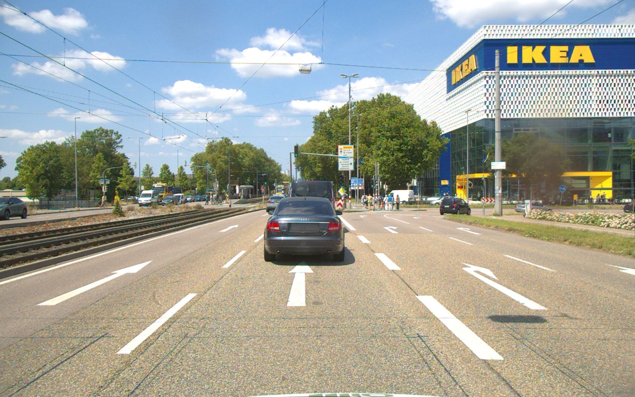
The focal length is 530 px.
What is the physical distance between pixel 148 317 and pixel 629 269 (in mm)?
9878

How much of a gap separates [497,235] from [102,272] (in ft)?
49.8

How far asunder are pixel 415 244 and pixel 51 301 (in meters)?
11.3

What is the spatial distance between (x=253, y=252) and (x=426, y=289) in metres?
6.21

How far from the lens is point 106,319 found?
6604 millimetres

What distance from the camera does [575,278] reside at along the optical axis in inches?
400

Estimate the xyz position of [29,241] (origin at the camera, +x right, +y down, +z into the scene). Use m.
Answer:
(-10.38, 1.56, 18.92)

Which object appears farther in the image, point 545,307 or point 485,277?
point 485,277

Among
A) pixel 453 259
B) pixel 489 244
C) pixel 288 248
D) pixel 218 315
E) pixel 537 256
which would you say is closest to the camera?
pixel 218 315

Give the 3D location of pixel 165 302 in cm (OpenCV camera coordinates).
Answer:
(-222, 144, 755)

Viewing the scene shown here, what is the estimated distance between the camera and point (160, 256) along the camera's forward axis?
1299cm

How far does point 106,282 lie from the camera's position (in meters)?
9.25

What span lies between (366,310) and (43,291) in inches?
201

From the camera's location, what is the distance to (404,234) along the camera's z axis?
2093cm

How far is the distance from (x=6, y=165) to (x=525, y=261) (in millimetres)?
57076

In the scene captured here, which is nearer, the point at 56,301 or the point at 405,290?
the point at 56,301

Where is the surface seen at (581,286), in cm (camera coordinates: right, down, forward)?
(446, 149, 920)

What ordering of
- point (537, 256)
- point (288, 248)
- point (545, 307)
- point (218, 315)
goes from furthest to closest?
point (537, 256) > point (288, 248) > point (545, 307) > point (218, 315)

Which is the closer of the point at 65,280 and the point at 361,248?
the point at 65,280

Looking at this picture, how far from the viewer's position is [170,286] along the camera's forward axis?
8.82 m

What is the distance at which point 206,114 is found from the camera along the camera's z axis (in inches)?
1538

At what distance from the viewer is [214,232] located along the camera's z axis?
69.5 ft

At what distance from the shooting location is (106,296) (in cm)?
798
